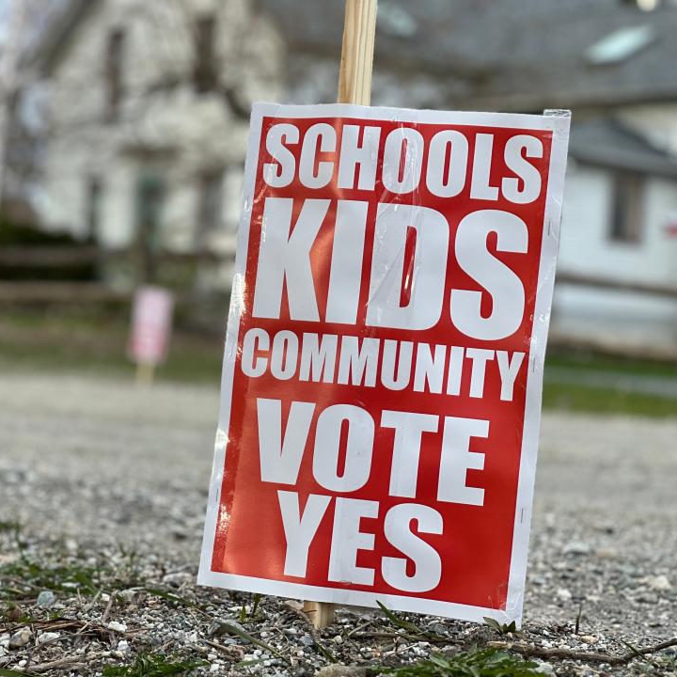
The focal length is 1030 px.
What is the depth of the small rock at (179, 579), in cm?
262.3
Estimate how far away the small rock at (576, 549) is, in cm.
322.3
